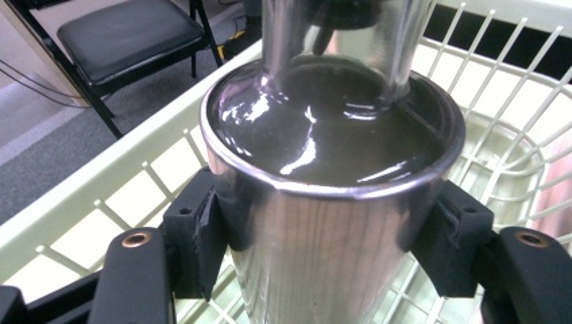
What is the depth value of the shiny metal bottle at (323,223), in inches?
2.2

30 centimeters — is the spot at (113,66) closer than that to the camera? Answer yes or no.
No.

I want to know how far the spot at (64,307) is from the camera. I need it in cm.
6.2

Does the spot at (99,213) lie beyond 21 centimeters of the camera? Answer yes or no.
Yes.

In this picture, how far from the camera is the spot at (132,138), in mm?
157

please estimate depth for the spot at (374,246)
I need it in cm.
6.1

